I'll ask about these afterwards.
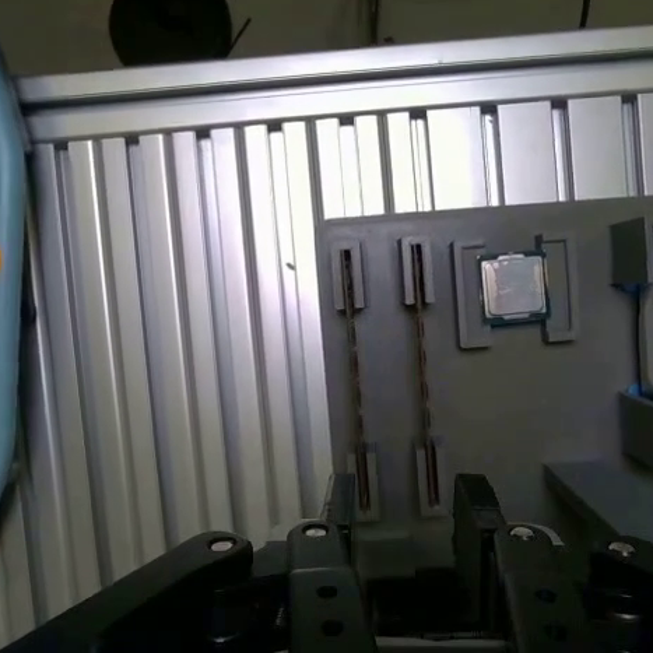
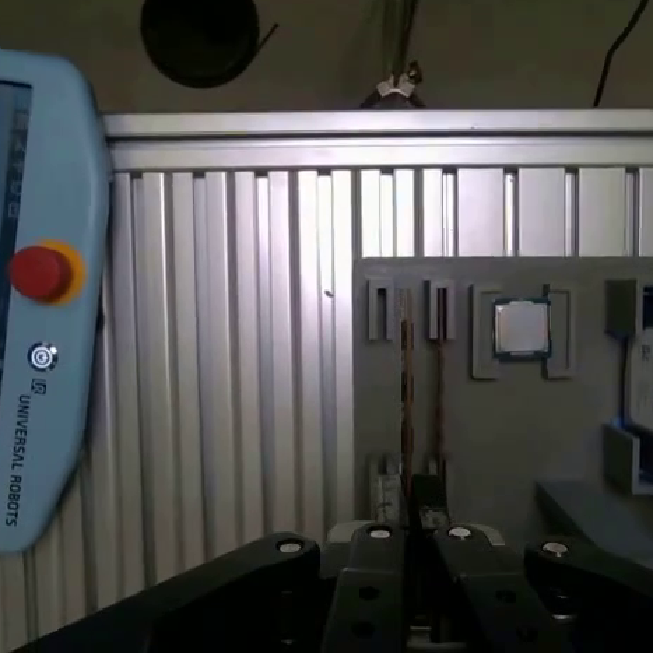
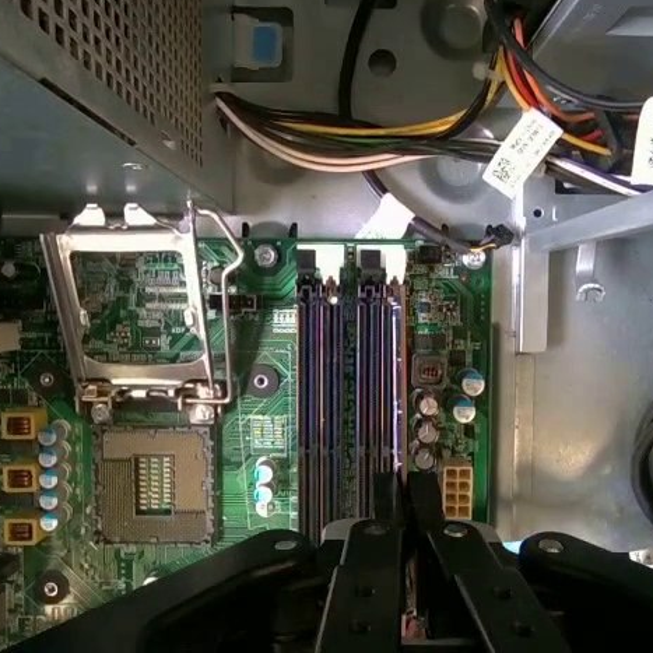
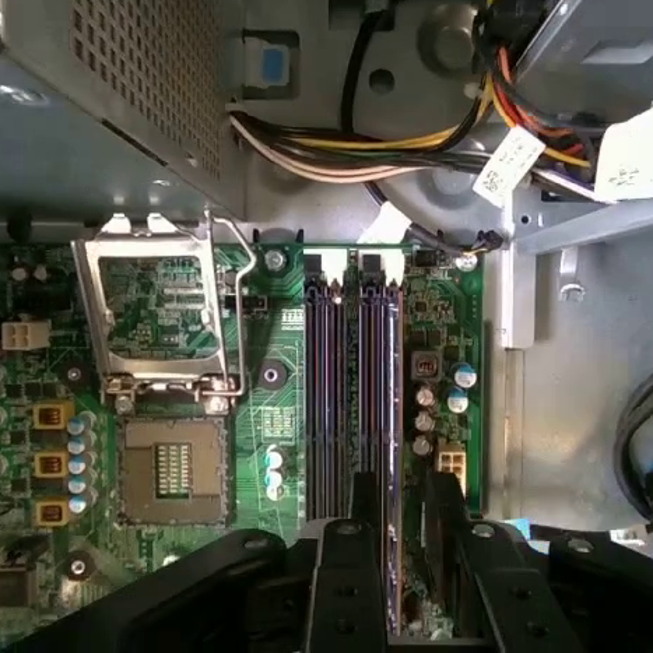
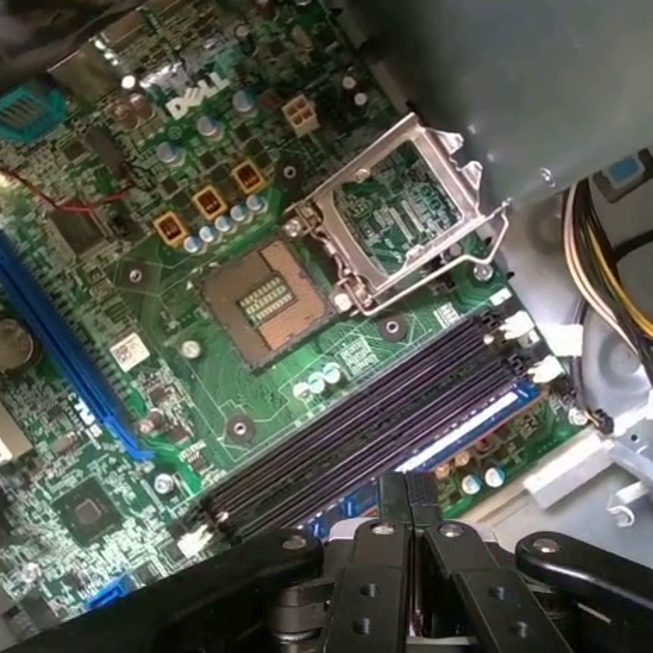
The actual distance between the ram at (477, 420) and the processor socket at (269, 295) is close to 0.095 m.
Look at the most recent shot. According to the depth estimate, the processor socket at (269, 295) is 0.223 m from the camera.
